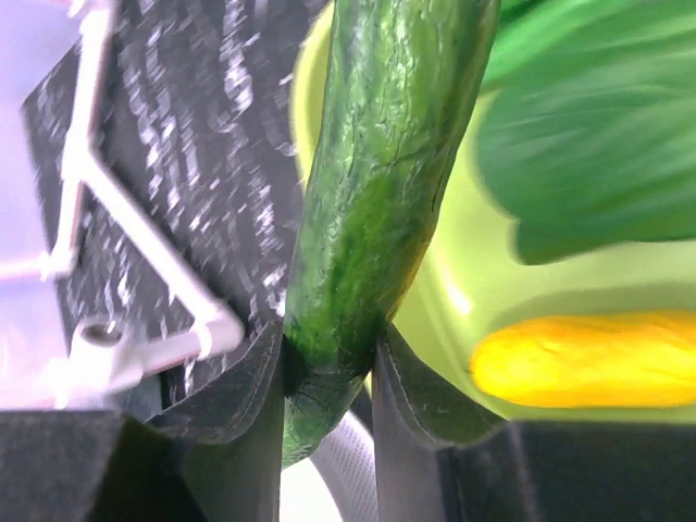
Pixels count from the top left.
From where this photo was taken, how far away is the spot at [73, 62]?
around 0.641 meters
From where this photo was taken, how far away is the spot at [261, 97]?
around 0.414 meters
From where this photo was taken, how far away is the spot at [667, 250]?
around 0.236 meters
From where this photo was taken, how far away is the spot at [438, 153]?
around 0.089 meters
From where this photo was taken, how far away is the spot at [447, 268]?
around 0.311 meters
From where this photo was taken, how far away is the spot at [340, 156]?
around 0.091 meters
